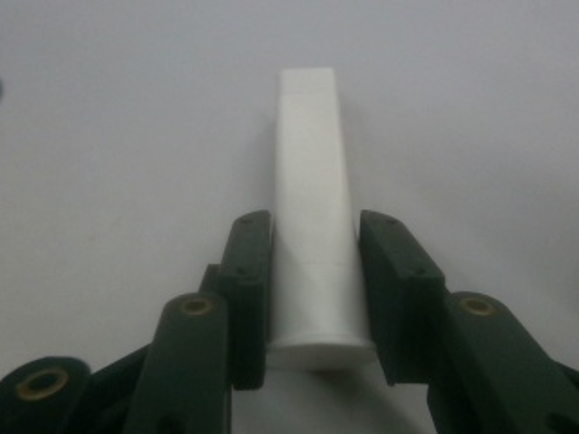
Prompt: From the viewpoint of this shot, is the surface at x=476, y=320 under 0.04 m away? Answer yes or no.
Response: no

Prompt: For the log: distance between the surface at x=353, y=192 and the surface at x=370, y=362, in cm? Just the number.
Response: 5.6

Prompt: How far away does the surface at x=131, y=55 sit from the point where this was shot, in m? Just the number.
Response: 0.165

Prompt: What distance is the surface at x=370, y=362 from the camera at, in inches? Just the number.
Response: 3.5

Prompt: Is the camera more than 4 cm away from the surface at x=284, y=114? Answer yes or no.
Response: yes

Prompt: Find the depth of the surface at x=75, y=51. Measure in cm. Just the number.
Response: 16.8

